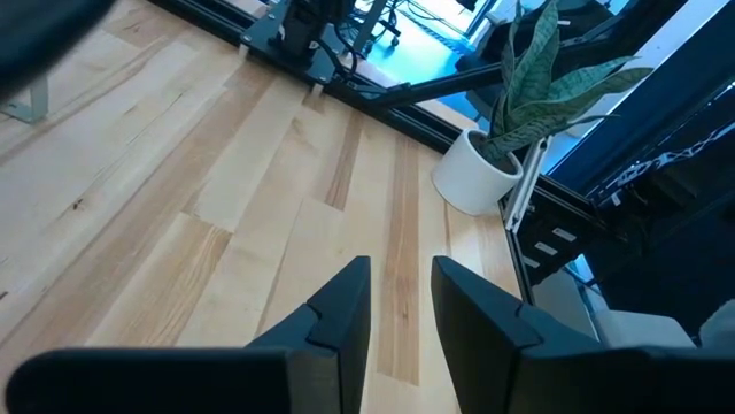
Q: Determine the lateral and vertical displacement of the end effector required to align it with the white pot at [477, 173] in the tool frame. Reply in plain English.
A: The alignment correction needed for the white pot at [477, 173] in the gripper's frame is 12.1 centimeters to the right and 5.7 centimeters down.
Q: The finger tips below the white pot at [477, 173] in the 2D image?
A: Yes.
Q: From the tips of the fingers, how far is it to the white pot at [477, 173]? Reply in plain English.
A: Measured from the fingertips, the white pot at [477, 173] is 37.5 centimeters away.
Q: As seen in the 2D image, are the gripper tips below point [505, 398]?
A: No.
